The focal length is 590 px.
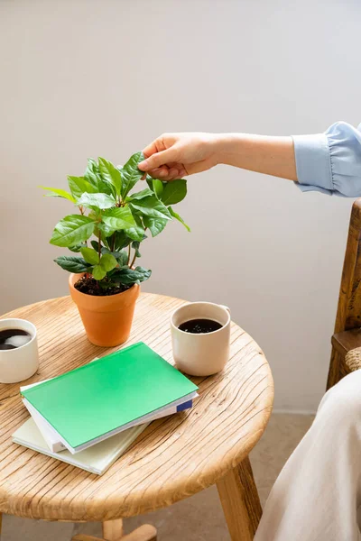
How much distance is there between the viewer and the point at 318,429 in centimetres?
81

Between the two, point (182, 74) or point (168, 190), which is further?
point (182, 74)

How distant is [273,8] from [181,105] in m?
0.31

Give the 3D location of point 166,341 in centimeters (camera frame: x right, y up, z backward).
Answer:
(-2, -12, -103)

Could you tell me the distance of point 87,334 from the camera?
1.04 meters

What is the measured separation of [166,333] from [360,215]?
0.45 meters

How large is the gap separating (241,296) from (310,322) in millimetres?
227

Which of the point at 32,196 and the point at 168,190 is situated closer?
the point at 168,190

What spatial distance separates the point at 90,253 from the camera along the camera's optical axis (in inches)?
35.5

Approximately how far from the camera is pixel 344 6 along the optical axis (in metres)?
1.38

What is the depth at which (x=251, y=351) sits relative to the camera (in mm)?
1004

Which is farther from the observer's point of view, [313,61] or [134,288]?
[313,61]

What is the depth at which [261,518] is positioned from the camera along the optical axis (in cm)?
88

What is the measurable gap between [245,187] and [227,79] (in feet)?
0.93

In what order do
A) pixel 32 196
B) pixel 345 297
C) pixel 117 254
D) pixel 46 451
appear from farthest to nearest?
pixel 32 196 → pixel 345 297 → pixel 117 254 → pixel 46 451

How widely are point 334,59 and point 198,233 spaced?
0.56 metres

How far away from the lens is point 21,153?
1562mm

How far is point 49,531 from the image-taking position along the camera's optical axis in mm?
1398

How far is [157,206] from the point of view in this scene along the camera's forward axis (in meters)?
0.89

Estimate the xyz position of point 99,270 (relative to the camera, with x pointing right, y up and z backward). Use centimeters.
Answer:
(-12, 0, -89)

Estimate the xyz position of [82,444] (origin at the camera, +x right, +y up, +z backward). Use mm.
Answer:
(-126, -223, -752)

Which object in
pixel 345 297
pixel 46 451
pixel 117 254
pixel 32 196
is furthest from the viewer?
pixel 32 196

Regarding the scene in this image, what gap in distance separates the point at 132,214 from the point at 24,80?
0.77m
